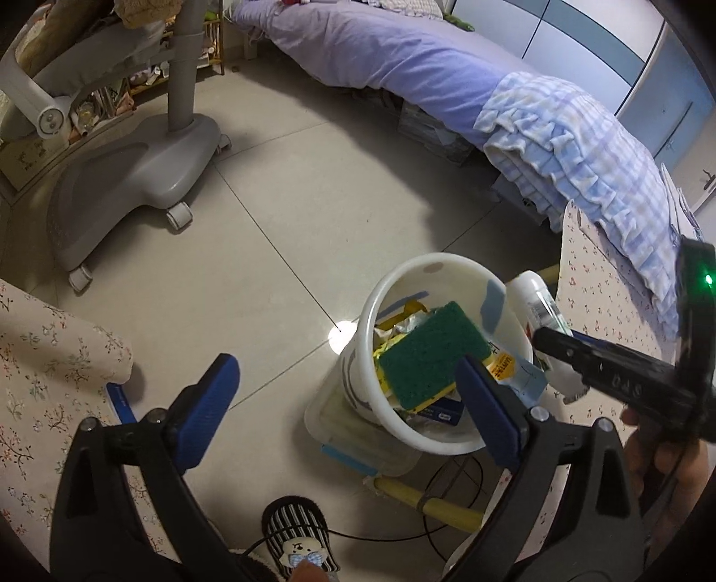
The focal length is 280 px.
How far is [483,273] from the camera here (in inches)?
10.24

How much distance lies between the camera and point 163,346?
0.446 meters

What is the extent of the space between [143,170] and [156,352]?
0.421 m

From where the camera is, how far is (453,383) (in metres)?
0.196

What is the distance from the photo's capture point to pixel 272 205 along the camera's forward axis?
2.085 feet

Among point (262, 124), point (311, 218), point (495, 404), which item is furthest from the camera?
point (262, 124)

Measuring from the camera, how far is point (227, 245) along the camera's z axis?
56.7 cm

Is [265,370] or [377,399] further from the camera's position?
[265,370]

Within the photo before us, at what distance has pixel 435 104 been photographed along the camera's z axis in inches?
21.55

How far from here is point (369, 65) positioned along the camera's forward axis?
24.08 inches

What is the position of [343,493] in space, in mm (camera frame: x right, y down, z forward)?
(-8, 376, 385)

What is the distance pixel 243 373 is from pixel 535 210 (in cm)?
100.2

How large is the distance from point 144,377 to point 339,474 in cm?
41.3

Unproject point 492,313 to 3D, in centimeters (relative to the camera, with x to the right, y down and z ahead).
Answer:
(16.3, 3.5, 27.8)

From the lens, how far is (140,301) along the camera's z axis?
1.548 ft

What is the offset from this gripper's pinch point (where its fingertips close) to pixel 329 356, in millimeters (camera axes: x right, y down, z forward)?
(-34, 104, 372)

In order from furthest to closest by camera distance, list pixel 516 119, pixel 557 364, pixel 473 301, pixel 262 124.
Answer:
pixel 262 124, pixel 516 119, pixel 473 301, pixel 557 364

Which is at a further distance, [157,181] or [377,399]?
[157,181]

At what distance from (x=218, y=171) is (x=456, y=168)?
0.761 metres

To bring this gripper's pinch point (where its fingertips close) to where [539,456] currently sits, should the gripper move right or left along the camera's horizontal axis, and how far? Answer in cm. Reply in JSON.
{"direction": "right", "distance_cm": 5.1}

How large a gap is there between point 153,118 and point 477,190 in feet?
3.590

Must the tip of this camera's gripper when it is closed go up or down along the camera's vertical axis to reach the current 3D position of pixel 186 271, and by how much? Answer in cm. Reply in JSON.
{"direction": "up", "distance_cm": 5.8}

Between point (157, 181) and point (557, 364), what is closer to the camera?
point (557, 364)

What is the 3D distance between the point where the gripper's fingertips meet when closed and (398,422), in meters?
0.094

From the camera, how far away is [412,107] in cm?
75.2

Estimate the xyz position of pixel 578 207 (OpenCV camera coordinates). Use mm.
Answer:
(431, -140, 363)

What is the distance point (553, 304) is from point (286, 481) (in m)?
0.476
